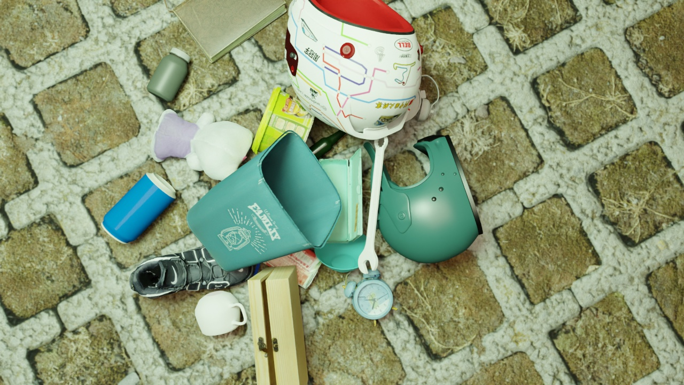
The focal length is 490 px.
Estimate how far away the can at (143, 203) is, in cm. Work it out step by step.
Edge pixels: (165, 180), (111, 236)
Real size ≈ 16.3 cm
Apparent size = √((165 - 111)² + (236 - 180)²) = 78 px
Distance = focal length × real size / apparent size = 490 × 16.3 / 78 = 102.4 cm
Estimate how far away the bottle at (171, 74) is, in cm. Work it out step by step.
Edge pixels: (182, 51), (158, 97)
Real size ≈ 11.2 cm
Apparent size = √((182 - 158)² + (97 - 51)²) = 52 px
Distance = focal length × real size / apparent size = 490 × 11.2 / 52 = 105.5 cm
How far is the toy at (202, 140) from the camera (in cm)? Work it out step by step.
Edge pixels: (156, 128), (246, 157)
Real size ≈ 19.9 cm
Apparent size = √((246 - 156)² + (157 - 128)²) = 95 px
Distance = focal length × real size / apparent size = 490 × 19.9 / 95 = 102.6 cm
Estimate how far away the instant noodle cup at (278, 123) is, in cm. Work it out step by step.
Edge pixels: (280, 87), (255, 153)
Real size ≈ 14.7 cm
Apparent size = √((280 - 255)² + (153 - 87)²) = 71 px
Distance = focal length × real size / apparent size = 490 × 14.7 / 71 = 101.5 cm
